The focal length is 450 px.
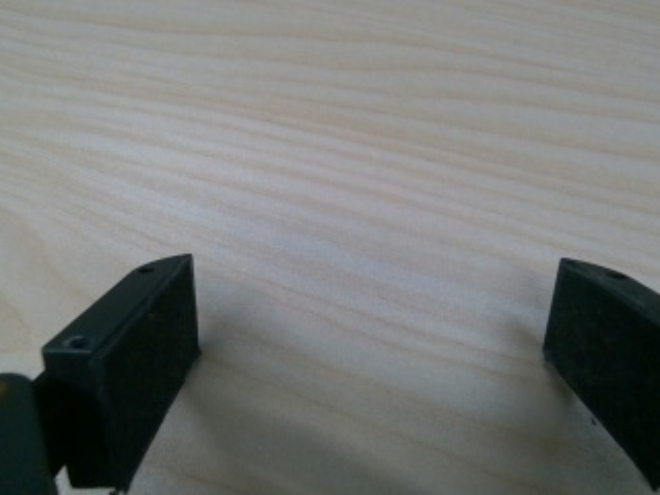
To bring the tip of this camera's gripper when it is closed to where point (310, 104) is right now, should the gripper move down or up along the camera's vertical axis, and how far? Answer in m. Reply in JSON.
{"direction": "up", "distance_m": 0.051}

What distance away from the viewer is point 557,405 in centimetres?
9.6

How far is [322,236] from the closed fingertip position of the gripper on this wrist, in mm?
14

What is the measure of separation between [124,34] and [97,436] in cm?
14.4

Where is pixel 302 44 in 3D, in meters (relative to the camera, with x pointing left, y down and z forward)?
(0.010, -0.070, 0.153)

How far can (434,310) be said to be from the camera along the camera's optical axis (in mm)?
107

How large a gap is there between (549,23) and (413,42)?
0.051 meters

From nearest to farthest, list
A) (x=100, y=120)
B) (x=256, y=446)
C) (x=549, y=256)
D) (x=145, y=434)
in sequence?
(x=145, y=434), (x=256, y=446), (x=549, y=256), (x=100, y=120)

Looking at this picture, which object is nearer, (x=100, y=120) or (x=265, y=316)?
(x=265, y=316)

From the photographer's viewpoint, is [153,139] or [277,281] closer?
[277,281]

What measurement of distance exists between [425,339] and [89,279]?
83 millimetres

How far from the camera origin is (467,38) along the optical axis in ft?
0.510

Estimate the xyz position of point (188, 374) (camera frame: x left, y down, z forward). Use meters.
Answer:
(0.031, 0.028, 0.099)

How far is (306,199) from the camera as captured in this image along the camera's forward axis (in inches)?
4.80

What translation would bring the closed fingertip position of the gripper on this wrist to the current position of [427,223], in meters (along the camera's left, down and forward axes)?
(-0.018, -0.013, 0.006)

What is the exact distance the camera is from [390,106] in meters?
0.139

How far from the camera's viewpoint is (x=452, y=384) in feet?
0.321

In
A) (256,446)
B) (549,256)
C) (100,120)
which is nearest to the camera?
(256,446)

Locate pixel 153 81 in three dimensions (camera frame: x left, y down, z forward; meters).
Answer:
(0.057, -0.054, 0.144)

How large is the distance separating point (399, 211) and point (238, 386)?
0.197 feet

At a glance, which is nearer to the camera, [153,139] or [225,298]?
[225,298]

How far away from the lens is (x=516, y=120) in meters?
0.137

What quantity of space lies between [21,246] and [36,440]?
84mm

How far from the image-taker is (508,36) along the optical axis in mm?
156

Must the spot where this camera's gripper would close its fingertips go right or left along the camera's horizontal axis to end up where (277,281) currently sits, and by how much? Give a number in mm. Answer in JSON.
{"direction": "left", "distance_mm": 21}

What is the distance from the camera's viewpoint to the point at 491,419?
0.310ft

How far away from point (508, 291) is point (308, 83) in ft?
0.290
